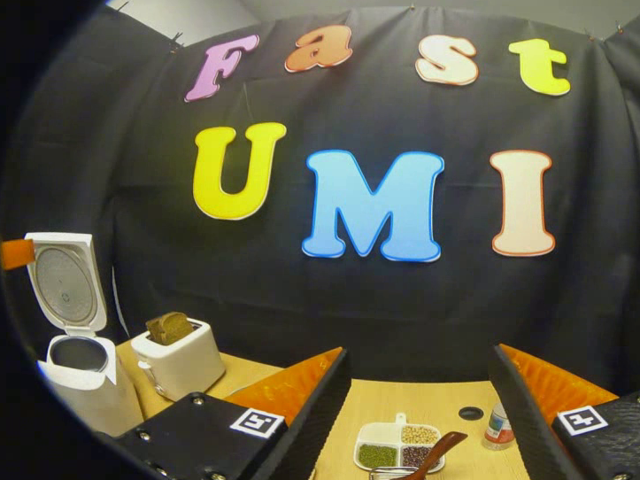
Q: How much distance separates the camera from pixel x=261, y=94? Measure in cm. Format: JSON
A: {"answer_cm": 75.2}
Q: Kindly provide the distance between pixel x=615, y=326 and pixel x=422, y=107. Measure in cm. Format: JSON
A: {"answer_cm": 87.4}
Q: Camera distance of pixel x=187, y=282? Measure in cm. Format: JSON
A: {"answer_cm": 82.6}
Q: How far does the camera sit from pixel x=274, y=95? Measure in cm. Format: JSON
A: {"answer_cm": 74.1}
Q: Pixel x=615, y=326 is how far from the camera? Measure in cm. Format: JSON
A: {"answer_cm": 39.8}
